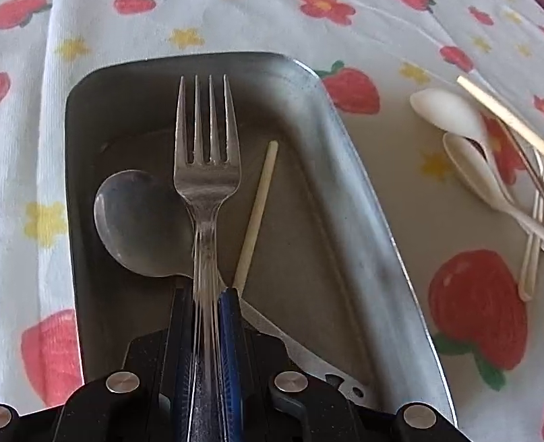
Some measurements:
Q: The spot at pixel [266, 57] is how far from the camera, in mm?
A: roughly 200 mm
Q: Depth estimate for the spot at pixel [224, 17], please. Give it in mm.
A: roughly 293 mm
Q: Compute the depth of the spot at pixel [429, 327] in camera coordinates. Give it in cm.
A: roughly 20.8 cm
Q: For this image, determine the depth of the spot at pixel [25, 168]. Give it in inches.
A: roughly 7.9 in
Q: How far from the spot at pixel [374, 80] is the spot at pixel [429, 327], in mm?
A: roughly 181 mm
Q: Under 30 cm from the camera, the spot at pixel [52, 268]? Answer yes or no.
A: yes
